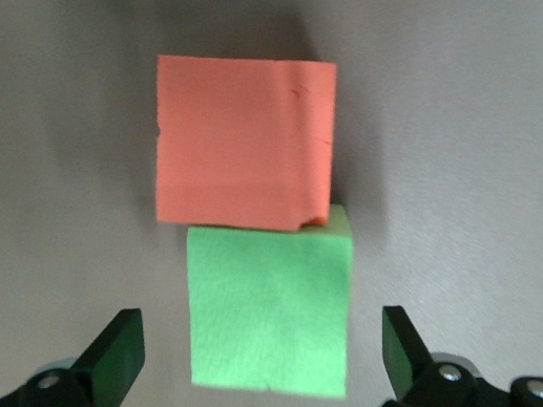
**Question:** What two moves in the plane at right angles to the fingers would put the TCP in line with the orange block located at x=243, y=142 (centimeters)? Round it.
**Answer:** 1 centimetre to the left and 7 centimetres up, then it's aligned.

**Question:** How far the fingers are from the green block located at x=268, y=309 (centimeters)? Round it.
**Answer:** My estimate: 2 centimetres.

